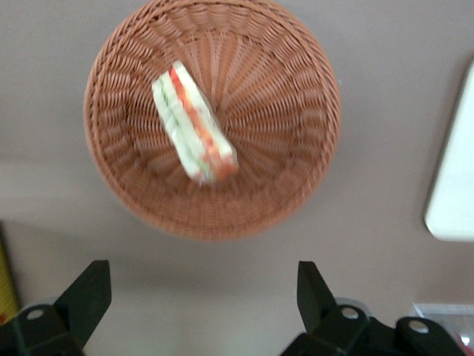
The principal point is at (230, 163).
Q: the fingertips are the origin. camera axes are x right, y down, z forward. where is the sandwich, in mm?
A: (-25, -94, 159)
